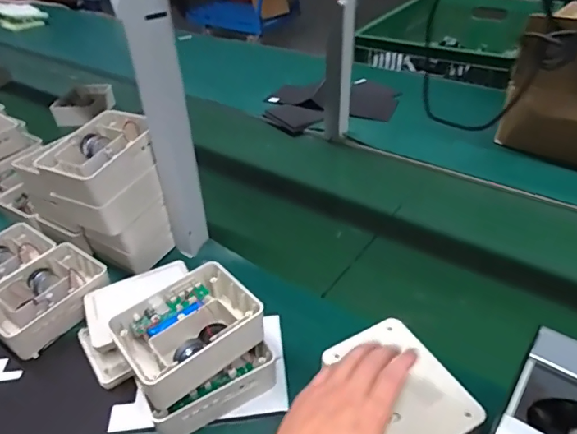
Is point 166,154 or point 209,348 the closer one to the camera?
point 209,348

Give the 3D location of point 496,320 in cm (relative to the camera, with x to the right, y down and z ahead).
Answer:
(26.2, 13.1, 58.3)

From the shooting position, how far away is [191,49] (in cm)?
161.3

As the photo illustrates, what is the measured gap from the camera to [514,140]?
904 millimetres

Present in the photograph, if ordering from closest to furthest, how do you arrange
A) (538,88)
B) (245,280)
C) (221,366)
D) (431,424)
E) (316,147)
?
(431,424), (221,366), (245,280), (538,88), (316,147)

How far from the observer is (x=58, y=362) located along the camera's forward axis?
0.580 metres

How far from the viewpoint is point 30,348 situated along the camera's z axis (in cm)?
55.2

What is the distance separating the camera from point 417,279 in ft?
2.169

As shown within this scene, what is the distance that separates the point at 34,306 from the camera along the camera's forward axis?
1.939 feet

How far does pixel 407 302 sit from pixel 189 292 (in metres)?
0.295

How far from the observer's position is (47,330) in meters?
0.565

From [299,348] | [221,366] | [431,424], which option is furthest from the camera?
[299,348]

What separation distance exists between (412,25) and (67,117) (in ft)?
3.873

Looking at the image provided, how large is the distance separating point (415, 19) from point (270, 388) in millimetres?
1490

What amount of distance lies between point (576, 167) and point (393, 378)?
686mm

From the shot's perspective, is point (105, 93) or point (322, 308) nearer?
point (322, 308)

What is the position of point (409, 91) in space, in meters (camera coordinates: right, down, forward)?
(0.301, -0.313, 1.147)

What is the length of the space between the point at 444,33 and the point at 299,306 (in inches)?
54.75

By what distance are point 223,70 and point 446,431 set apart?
143.8 centimetres

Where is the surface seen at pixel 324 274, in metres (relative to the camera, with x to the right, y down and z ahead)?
(0.052, 0.084, 0.668)

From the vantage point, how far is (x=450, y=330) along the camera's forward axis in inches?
23.09

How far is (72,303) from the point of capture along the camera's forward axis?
58.6 centimetres

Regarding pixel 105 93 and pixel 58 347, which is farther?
pixel 105 93
